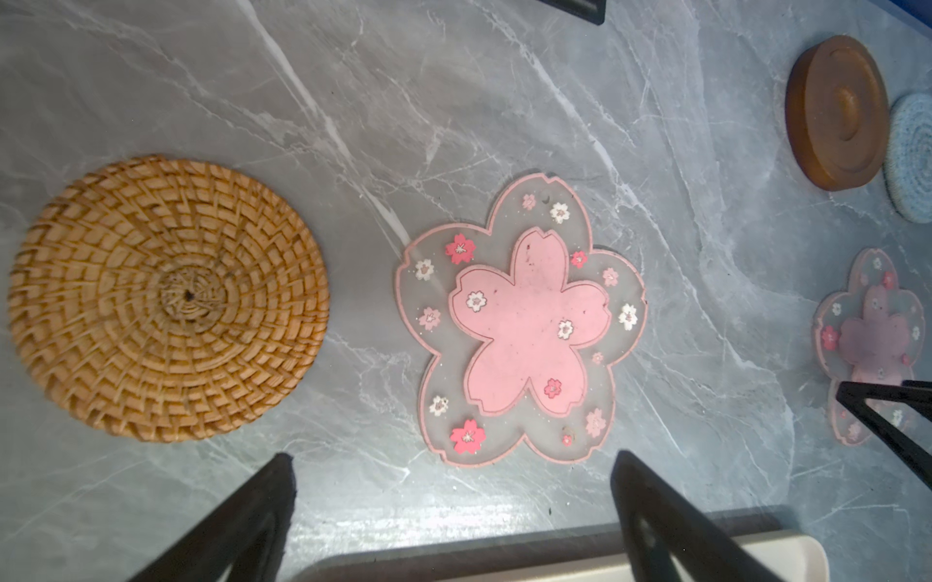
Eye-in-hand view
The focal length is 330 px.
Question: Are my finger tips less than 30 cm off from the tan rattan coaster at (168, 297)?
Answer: yes

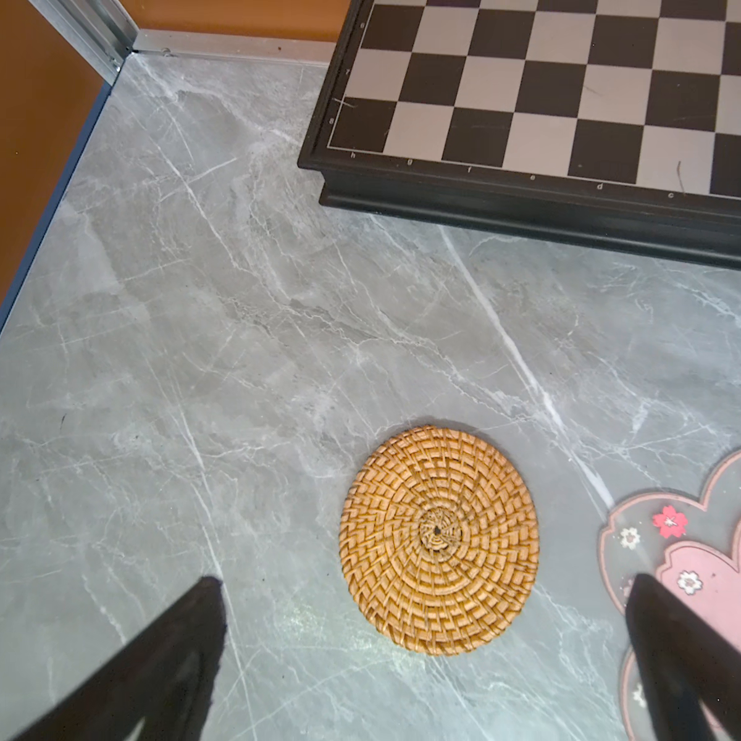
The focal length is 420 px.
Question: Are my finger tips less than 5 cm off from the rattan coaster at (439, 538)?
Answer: no

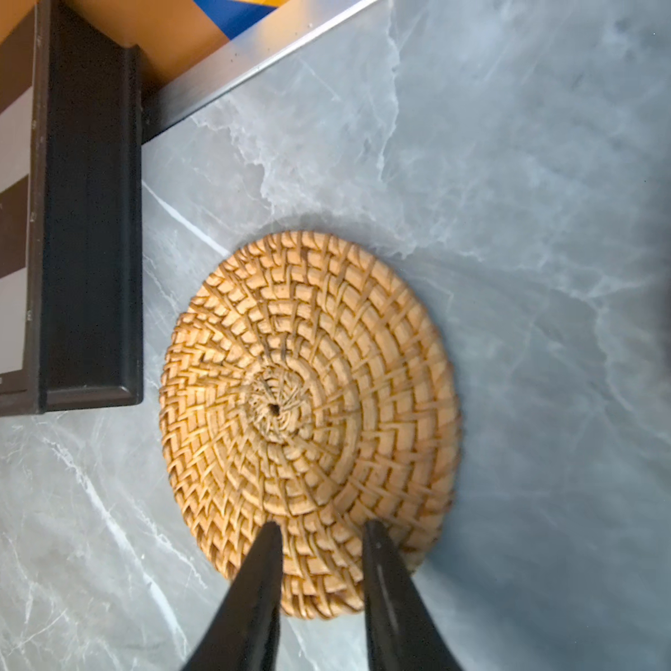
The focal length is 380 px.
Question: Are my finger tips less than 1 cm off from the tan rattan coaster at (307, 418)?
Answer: no

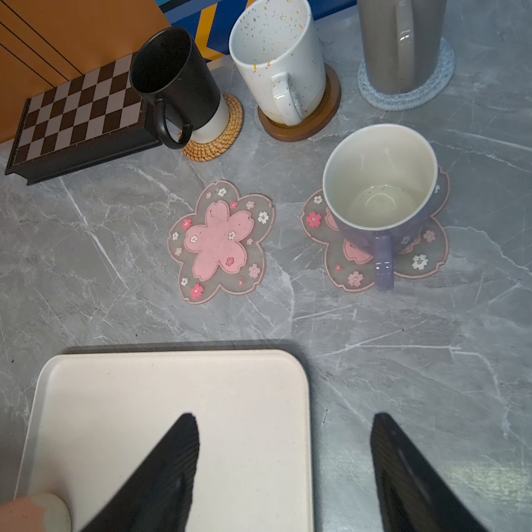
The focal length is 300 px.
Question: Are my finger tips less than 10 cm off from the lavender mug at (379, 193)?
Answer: no

